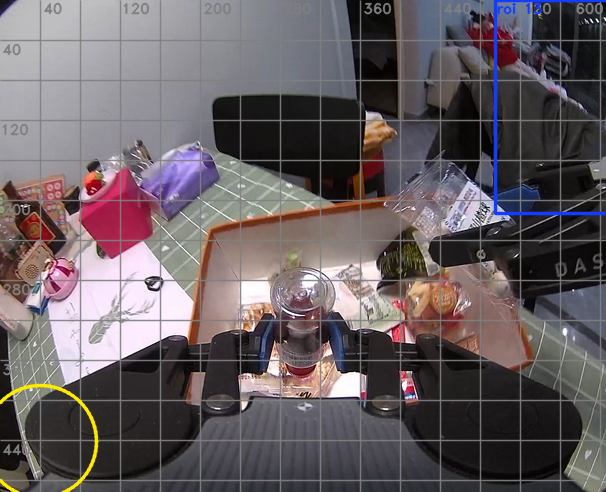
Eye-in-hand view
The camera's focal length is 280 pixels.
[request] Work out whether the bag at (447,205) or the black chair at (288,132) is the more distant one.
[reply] the black chair
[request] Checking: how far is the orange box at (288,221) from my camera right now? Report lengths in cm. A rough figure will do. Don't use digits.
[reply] thirty-one centimetres
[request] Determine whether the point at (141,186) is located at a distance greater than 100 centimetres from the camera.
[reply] no
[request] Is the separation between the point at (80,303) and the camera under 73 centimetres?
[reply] yes
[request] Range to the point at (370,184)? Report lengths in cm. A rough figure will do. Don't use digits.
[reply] one hundred centimetres
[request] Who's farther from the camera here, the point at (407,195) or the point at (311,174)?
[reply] the point at (311,174)
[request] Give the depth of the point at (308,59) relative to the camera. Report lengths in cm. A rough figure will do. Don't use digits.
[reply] ninety-three centimetres
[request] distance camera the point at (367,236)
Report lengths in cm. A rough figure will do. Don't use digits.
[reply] thirty-four centimetres
